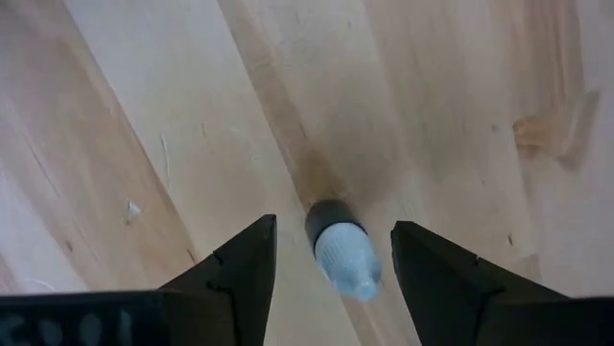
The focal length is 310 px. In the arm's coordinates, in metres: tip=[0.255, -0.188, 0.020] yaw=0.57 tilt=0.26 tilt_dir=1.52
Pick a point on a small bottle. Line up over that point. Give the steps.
Small bottle: at (342, 252)
Where the gripper would land: (338, 230)
Offset right in the image ≈ -0.004 m
Offset up in the image ≈ 0.001 m
Image right, in the arm's axes = (cos(yaw), sin(yaw)) = (cos(0.57), sin(0.57)) = (0.842, 0.540)
Image up, in the arm's axes = (-sin(yaw), cos(yaw)) = (-0.540, 0.842)
Move = offset right * image right + offset up * image up = -0.004 * (0.842, 0.540) + 0.001 * (-0.540, 0.842) = (-0.004, -0.001) m
Target = tip + move = (0.255, -0.188) + (-0.004, -0.001) = (0.251, -0.189) m
Length of the move = sqrt((-0.004)^2 + (-0.001)^2) = 0.004 m
Lined up before the move (within 0.02 m)? 0.004 < 0.02, so yes
